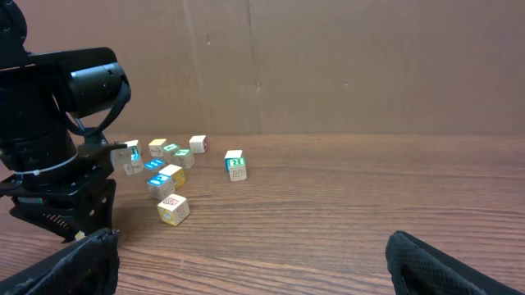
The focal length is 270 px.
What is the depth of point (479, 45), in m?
0.479
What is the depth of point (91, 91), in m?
0.274
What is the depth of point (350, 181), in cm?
44.0
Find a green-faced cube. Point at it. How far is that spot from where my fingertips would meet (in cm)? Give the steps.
Where the fingertips would meet: pixel (259, 244), depth ≈ 9.5 cm
Green-faced cube: pixel (238, 162), depth ≈ 47.2 cm
Ahead = object depth - fingertip depth = 47.2 - 9.5 = 37.7 cm
Right of the fingertips ≈ -3.9 cm
Down from the fingertips ≈ -0.6 cm
Straight-line distance = √(ahead² + right² + down²) = √(37.7² + (-3.9)² + (-0.6)²) = 37.9 cm
